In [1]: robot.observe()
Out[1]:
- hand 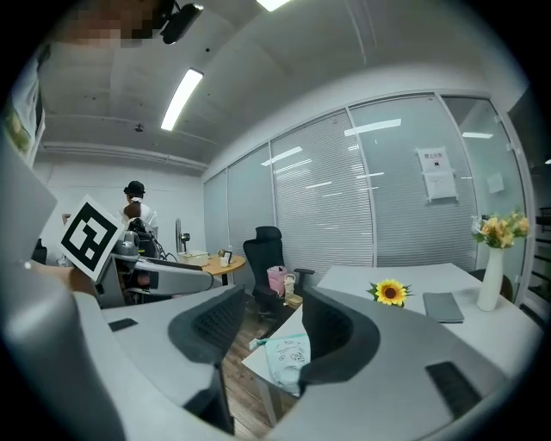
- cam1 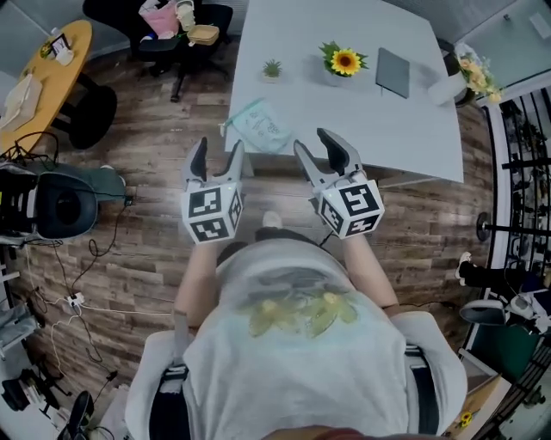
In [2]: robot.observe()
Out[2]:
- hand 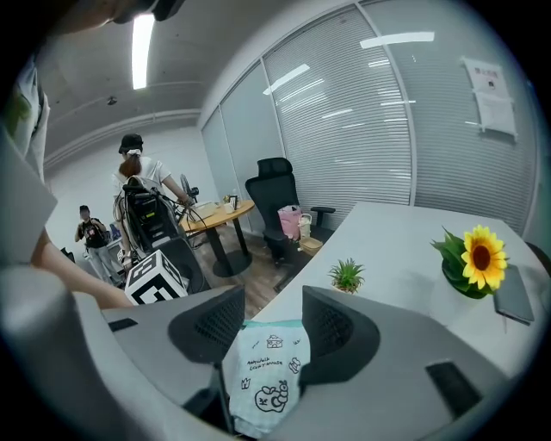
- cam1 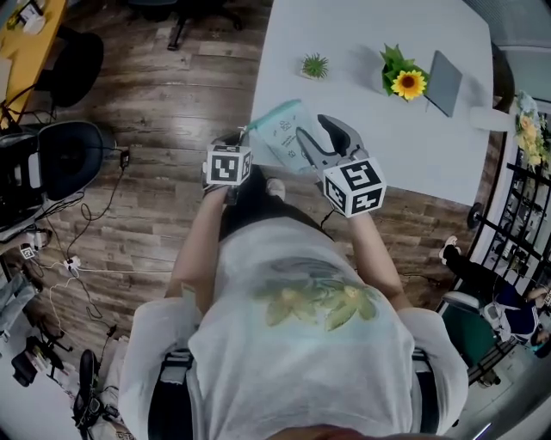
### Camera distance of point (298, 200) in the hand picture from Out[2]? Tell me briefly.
That's 1.27 m.

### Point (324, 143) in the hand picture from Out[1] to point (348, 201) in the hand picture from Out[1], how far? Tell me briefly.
Approximately 0.69 m.

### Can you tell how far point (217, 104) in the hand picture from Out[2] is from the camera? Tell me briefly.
Roughly 1.53 m from the viewpoint.

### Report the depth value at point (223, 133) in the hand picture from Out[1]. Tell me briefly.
Roughly 2.35 m from the viewpoint.

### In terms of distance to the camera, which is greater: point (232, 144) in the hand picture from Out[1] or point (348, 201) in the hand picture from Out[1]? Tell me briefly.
I think point (232, 144) in the hand picture from Out[1].

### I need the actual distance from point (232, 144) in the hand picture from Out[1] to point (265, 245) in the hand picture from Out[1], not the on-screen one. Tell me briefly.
It's about 1.97 m.

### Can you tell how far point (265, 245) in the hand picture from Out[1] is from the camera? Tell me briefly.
Maybe 1.38 m.

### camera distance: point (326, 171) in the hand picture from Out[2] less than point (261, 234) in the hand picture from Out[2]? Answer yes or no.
yes

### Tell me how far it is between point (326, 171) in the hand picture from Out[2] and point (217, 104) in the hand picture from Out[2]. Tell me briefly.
Approximately 1.99 m.

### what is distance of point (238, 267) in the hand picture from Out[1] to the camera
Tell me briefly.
It's roughly 1.27 m from the lens.

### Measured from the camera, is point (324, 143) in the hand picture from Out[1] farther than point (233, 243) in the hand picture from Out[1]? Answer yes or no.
no

